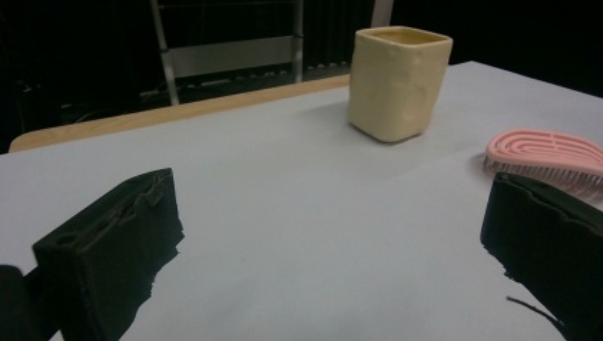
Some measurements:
- Estimate depth: the surface at column 208, row 111. [centimeters] Don't use digits.
- forty-seven centimetres
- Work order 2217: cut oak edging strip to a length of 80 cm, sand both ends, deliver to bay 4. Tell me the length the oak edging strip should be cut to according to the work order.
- The oak edging strip should be cut to 80 cm.
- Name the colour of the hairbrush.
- Pink
- What's the camera's distance to the cup at pixel column 397, row 80? [centimeters] Don't use digits.
- thirty-one centimetres
- what is distance of the surface at column 192, row 318 to the camera
[centimeters] Don't use digits.
- eighteen centimetres
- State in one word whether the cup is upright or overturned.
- Upright
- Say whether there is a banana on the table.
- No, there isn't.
- Need the camera-distance difference: the surface at column 373, row 115 minus the surface at column 131, row 245. [centimeters] Don't use digits.
- twenty-eight centimetres
